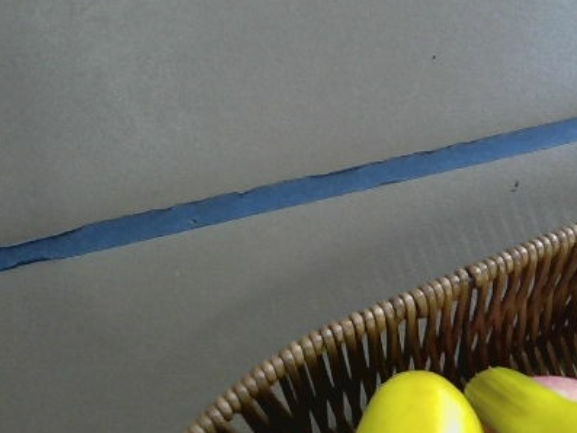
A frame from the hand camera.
the spot at pixel (x=38, y=89) depth from viewpoint ... 24.0 centimetres
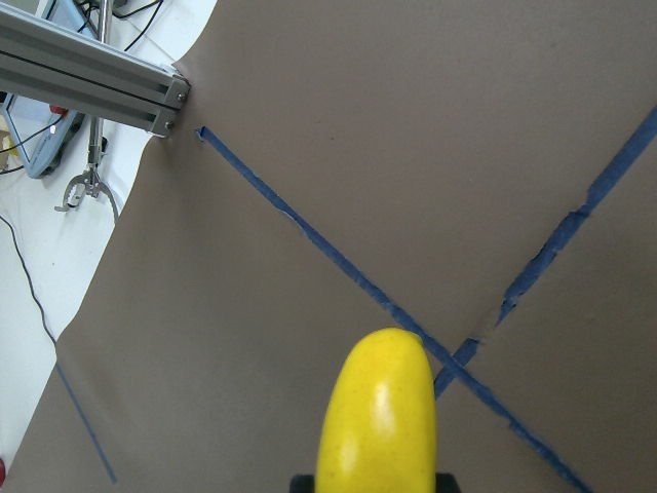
the spot at pixel (x=311, y=354) depth from viewpoint ... 39.0 centimetres
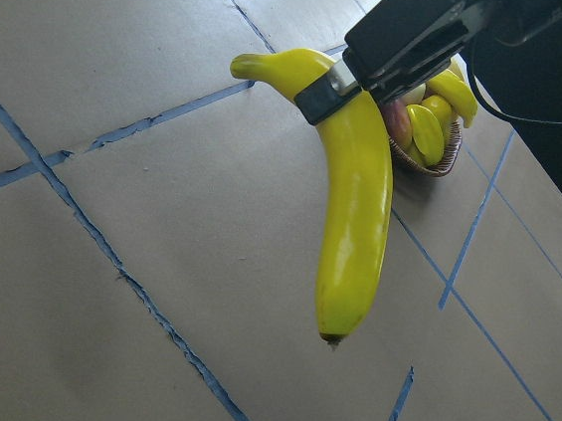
the spot at pixel (x=286, y=53) depth from viewpoint ... 29.6 centimetres
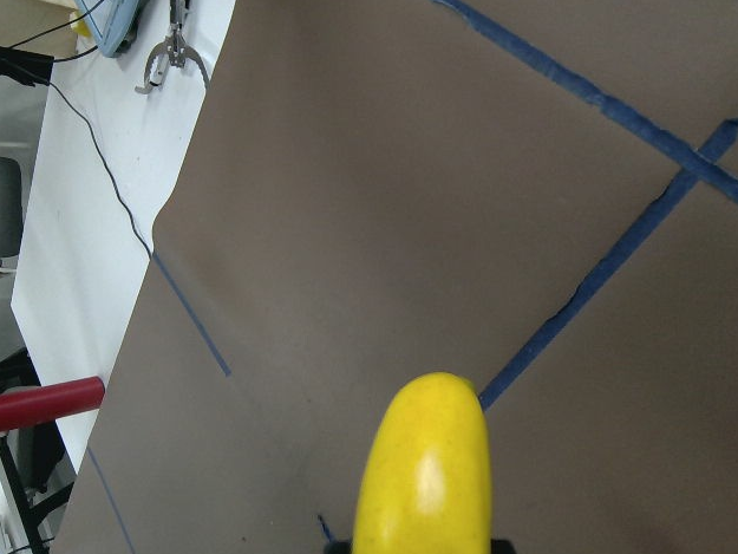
the spot at pixel (x=219, y=346) depth from viewpoint ... 56.9 centimetres
